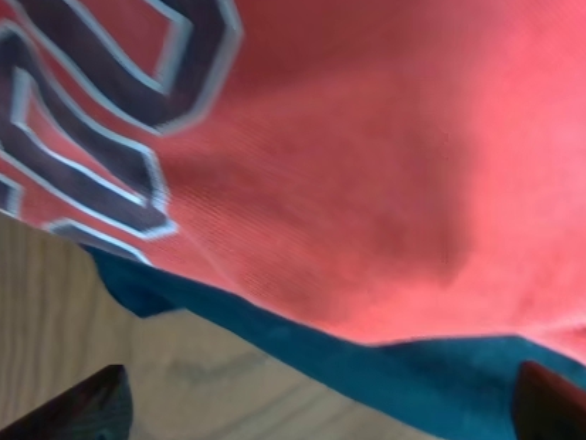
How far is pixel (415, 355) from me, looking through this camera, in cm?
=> 14.1 cm
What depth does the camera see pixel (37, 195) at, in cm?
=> 10.7 cm
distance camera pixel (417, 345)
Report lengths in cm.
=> 14.0 cm
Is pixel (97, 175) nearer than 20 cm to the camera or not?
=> yes
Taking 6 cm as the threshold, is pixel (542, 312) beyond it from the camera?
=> yes
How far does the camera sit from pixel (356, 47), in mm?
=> 83 mm
